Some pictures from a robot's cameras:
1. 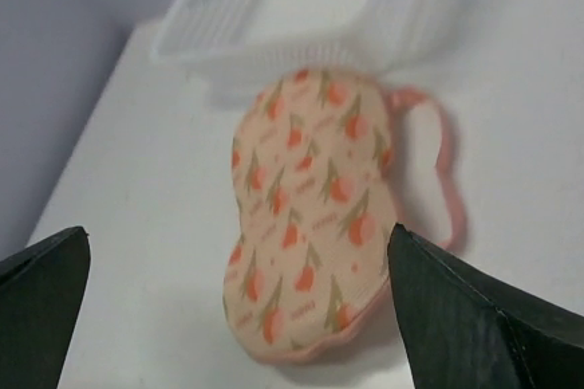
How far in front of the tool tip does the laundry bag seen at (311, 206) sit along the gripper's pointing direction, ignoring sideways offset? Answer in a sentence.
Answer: Only counting the approach direction, the laundry bag seen at (311, 206) is forward of the fingertip plane by 19.4 cm.
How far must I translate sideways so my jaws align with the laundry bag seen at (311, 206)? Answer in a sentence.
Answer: Taken left-right from the claw, the laundry bag seen at (311, 206) is located 5.3 cm right.
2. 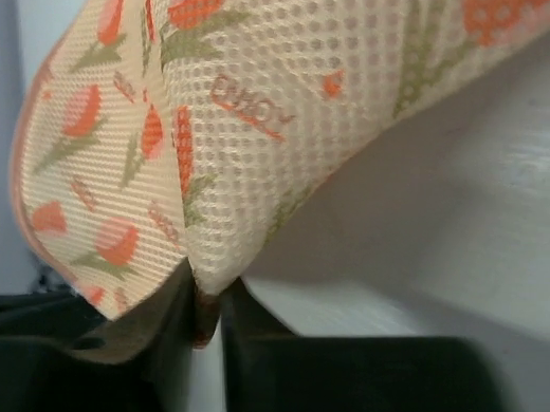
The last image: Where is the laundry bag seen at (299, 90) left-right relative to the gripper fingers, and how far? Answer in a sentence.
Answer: The left-right offset of the laundry bag seen at (299, 90) with respect to the end effector is 2.4 cm right.
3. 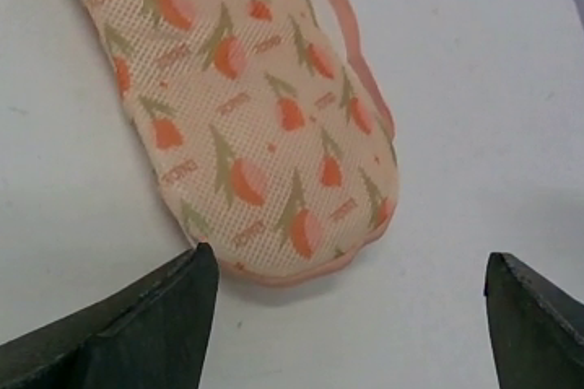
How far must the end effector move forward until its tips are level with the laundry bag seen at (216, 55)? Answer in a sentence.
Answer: Along the gripper's pointing direction, the laundry bag seen at (216, 55) lies ahead of the fingertips by 23.3 cm.
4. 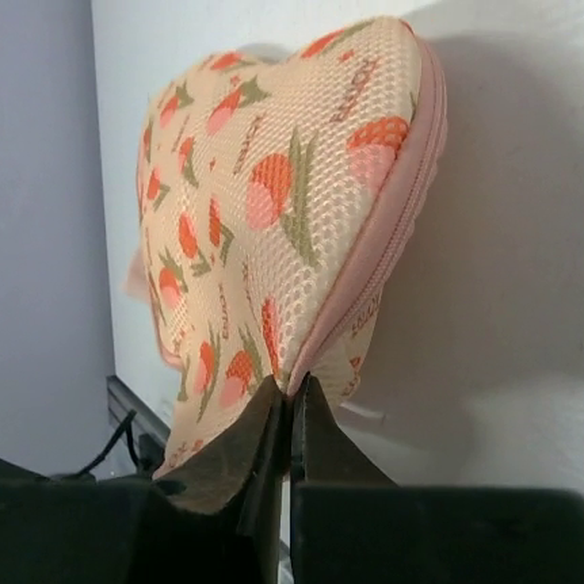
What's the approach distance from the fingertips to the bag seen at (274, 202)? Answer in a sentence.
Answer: The fingertips would draw even with the bag seen at (274, 202) after a forward move of 5.1 cm.
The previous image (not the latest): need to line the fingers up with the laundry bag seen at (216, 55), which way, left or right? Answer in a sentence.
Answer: With the gripper as reference, the laundry bag seen at (216, 55) sits to the left.
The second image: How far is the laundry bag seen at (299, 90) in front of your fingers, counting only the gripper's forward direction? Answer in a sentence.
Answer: The along-axis distance from the fingertips to the laundry bag seen at (299, 90) works out to 0.7 cm.
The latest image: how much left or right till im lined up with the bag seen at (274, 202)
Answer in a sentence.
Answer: The left-right offset of the bag seen at (274, 202) with respect to the end effector is 0.7 cm left.
